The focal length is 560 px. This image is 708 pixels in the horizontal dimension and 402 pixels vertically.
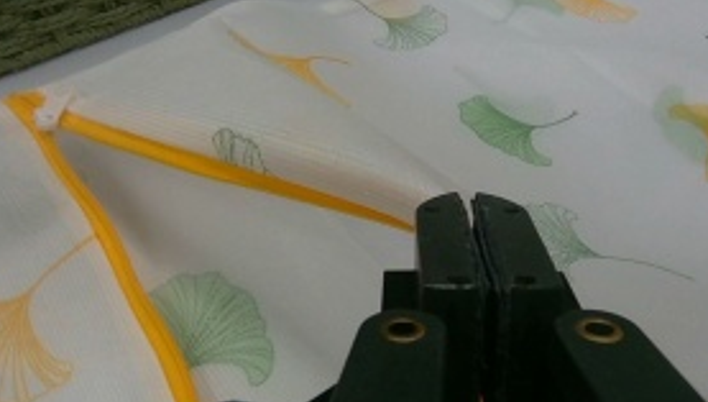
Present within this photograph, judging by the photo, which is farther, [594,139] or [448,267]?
[594,139]

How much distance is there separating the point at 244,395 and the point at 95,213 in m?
0.096

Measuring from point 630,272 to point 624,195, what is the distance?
4.0cm

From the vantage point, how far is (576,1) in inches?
12.90

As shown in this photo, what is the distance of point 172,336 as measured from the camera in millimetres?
187

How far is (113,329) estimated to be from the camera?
0.190 meters

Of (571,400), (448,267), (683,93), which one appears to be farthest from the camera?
(683,93)

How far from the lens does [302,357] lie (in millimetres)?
180

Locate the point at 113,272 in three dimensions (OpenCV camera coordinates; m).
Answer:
(-0.083, 0.025, 0.204)

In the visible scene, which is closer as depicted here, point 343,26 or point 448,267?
point 448,267

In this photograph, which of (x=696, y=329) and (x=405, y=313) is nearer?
(x=405, y=313)

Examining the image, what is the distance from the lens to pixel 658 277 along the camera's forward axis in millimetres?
197

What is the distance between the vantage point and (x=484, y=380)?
0.081 m

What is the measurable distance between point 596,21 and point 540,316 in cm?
29.1

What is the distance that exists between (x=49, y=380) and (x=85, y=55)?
0.175 meters

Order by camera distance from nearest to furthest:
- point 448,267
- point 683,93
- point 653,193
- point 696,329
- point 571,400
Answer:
point 571,400, point 448,267, point 696,329, point 653,193, point 683,93

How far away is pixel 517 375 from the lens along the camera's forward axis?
0.076m

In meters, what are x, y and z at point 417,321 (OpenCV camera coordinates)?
(0.009, 0.016, 0.072)

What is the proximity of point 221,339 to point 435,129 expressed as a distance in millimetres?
130

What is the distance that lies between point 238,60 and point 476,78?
115 millimetres

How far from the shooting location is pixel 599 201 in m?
0.222

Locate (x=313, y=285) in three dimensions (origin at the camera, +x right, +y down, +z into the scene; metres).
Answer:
(-0.014, 0.030, 0.198)

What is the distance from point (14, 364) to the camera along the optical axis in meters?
0.183
